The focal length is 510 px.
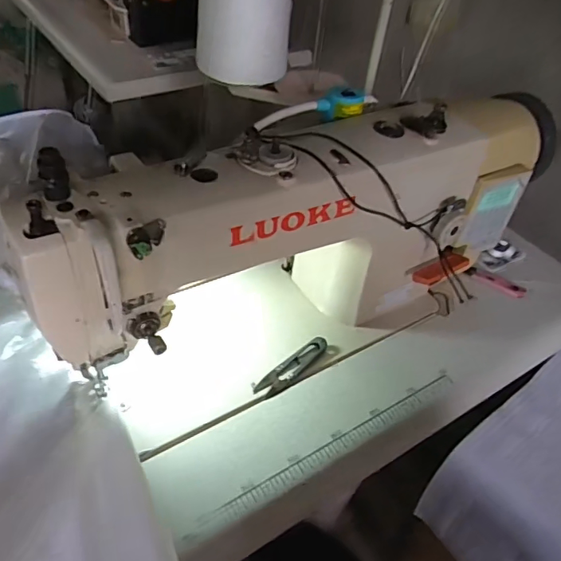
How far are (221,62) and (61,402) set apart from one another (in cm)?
62.4

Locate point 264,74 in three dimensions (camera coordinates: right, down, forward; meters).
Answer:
(-0.027, -0.352, 0.877)

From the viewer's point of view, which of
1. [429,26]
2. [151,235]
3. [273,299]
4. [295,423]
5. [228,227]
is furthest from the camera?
[429,26]

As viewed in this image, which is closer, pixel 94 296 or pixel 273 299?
pixel 94 296

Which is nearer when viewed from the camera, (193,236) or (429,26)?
(193,236)

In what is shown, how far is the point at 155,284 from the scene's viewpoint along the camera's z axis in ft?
1.276

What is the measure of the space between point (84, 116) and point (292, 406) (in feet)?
4.586

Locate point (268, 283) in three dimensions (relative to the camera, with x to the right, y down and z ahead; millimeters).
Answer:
(-15, 4, 634)

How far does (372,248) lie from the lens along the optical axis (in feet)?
1.742

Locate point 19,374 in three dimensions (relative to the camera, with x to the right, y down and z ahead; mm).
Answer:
(-253, 92, 490)

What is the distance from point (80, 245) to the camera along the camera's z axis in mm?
341

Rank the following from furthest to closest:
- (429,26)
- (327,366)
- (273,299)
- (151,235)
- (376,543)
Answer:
(376,543)
(429,26)
(273,299)
(327,366)
(151,235)

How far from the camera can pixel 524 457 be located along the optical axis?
0.789 meters

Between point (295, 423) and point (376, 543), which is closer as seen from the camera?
point (295, 423)

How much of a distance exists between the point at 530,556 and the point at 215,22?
3.037 feet

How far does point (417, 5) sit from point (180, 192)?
59.4cm

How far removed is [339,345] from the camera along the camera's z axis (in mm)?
582

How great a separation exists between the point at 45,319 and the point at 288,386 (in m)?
0.261

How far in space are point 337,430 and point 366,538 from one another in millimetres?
800

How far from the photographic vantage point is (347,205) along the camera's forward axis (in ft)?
1.498

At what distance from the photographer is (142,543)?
373 millimetres

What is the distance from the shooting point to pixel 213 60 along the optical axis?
86.5 centimetres

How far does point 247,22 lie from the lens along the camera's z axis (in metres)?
0.804
